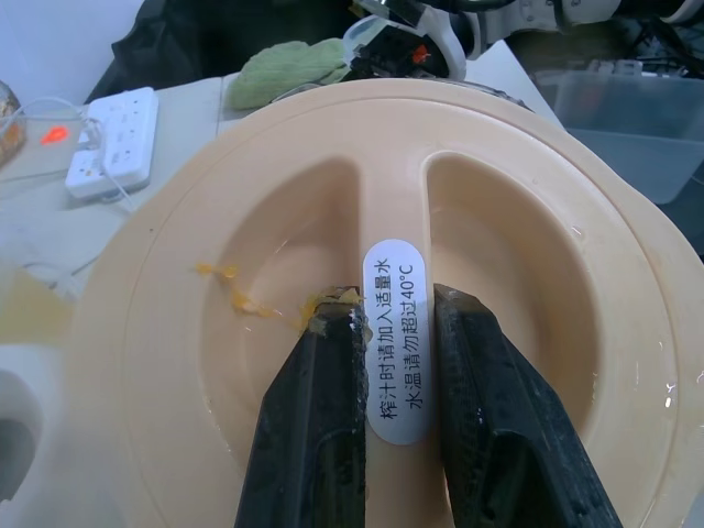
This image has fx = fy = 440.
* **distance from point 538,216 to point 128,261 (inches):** 4
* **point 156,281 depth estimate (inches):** 4
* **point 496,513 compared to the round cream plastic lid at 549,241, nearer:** point 496,513
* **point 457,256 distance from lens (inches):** 5
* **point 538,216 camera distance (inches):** 4
